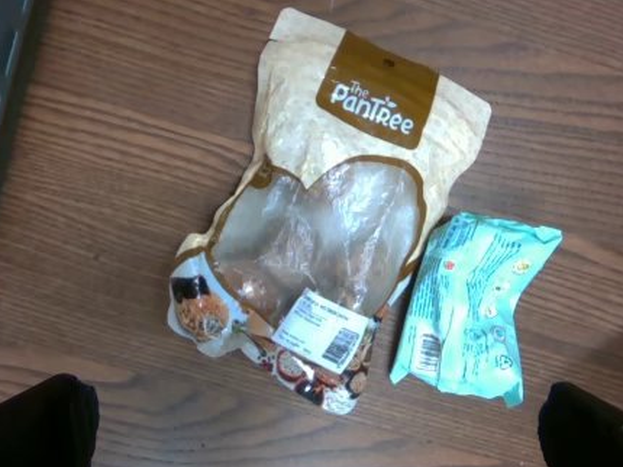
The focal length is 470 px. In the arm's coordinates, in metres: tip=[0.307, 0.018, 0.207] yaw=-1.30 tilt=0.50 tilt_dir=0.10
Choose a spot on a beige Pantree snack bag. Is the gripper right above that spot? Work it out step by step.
Beige Pantree snack bag: pixel (289, 280)
Going straight down, the gripper lands at: (283, 304)
Gap right in the image ≈ 0.003 m
Gap up in the image ≈ 0.014 m
Image right, in the arm's axes = (cos(yaw), sin(yaw)) = (cos(-1.30), sin(-1.30)) = (0.267, -0.964)
Image up, in the arm's axes = (-sin(yaw), cos(yaw)) = (0.964, 0.267)
Move = gap right × image right + gap up × image up = 0.003 × (0.267, -0.964) + 0.014 × (0.964, 0.267) = (0.014, 0.001) m
Goal = tip + move = (0.307, 0.018) + (0.014, 0.001) = (0.321, 0.019) m
Distance to move = √(0.014² + 0.001²) = 0.014 m
Lined up (within 0.02 m)? 0.014 < 0.02, so yes
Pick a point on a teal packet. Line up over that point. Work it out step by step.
Teal packet: pixel (488, 254)
Going straight down, the gripper lands at: (283, 304)
Gap right in the image ≈ 0.124 m
Gap up in the image ≈ 0.031 m
Image right, in the arm's axes = (cos(yaw), sin(yaw)) = (cos(-1.30), sin(-1.30)) = (0.267, -0.964)
Image up, in the arm's axes = (-sin(yaw), cos(yaw)) = (0.964, 0.267)
Move = gap right × image right + gap up × image up = 0.124 × (0.267, -0.964) + 0.031 × (0.964, 0.267) = (0.063, -0.111) m
Goal = tip + move = (0.307, 0.018) + (0.063, -0.111) = (0.370, -0.093) m
Distance to move = √(0.063² + (-0.111)²) = 0.128 m
Already lined up (within 0.02 m)? 0.128 ≥ 0.02, so no
